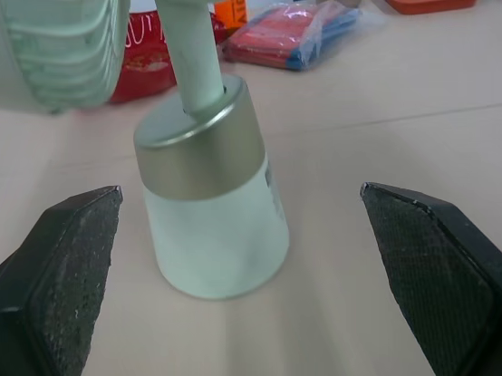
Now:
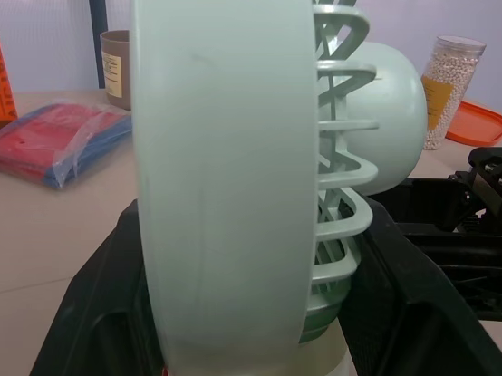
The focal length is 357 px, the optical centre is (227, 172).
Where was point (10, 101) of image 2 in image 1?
[242, 7]
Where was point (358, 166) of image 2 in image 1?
out of view
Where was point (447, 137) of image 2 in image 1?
out of view
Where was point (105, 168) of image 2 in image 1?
[336, 55]
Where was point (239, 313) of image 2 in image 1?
out of view
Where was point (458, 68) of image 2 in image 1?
out of view
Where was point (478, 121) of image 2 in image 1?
out of view
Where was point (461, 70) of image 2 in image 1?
out of view
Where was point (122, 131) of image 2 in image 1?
[351, 18]
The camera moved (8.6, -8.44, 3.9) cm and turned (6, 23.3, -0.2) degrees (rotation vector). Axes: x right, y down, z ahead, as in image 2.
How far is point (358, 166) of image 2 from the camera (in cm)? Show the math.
Match in image 1: out of view, so can't triangulate
Depth by eye ≈ 7.1 cm
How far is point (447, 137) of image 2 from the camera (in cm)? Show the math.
Match in image 1: out of view, so can't triangulate
Depth by eye ≈ 52.7 cm
